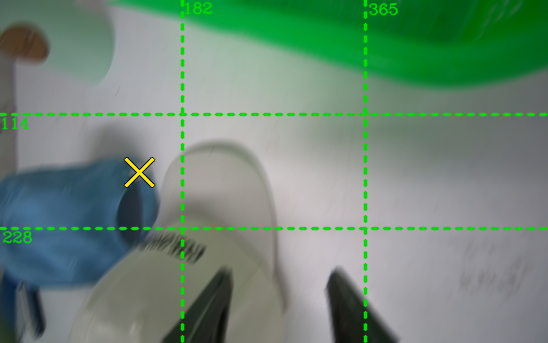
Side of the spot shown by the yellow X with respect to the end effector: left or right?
The answer is left.
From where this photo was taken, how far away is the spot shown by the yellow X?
It's roughly 10.8 inches from the lens.
